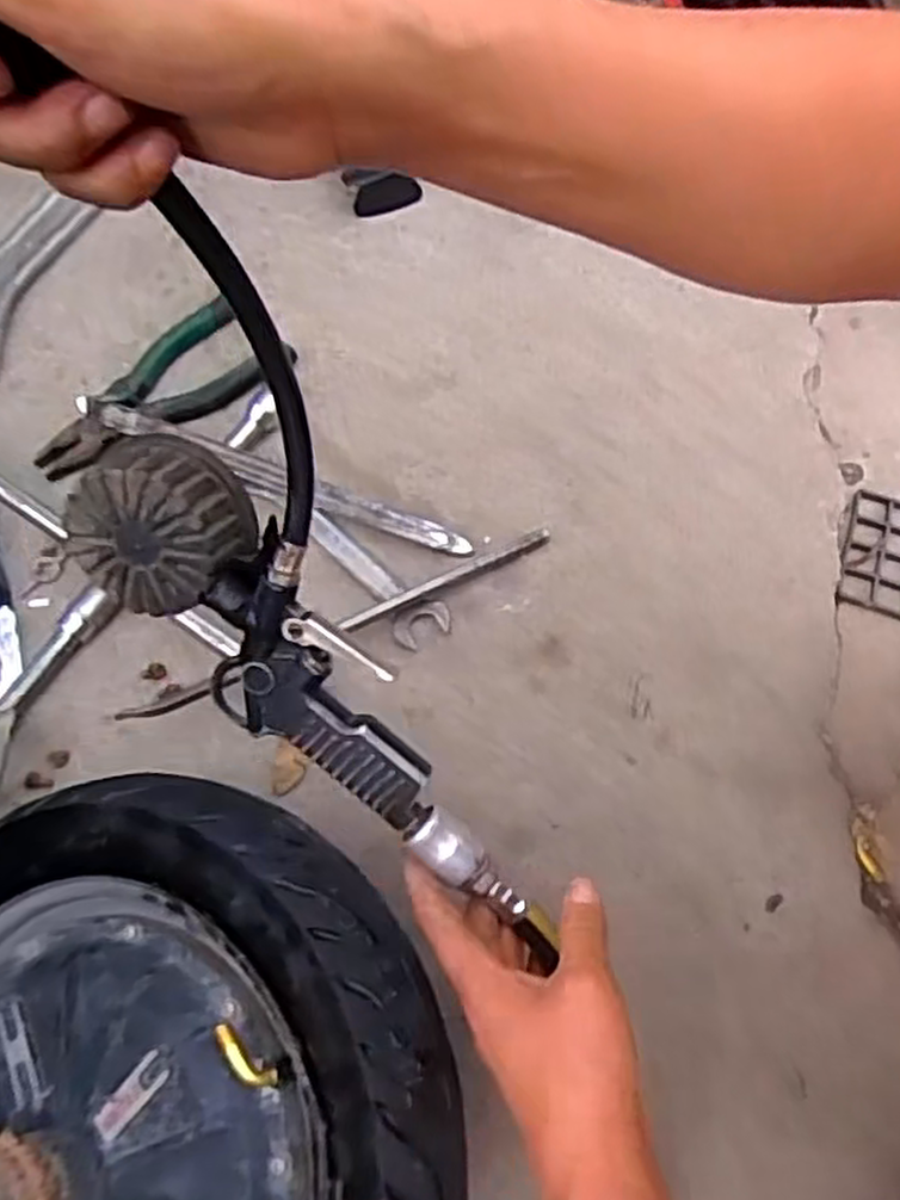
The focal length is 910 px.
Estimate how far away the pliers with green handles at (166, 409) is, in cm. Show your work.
Edge pixels: (45, 477), (253, 357)
Physical size ≈ 17.6 cm
Apparent size = √((253 − 45)² + (477 − 357)²) = 240 px
Depth = focal length × physical size / apparent size = 910 × 17.6 / 240 = 66.7 cm
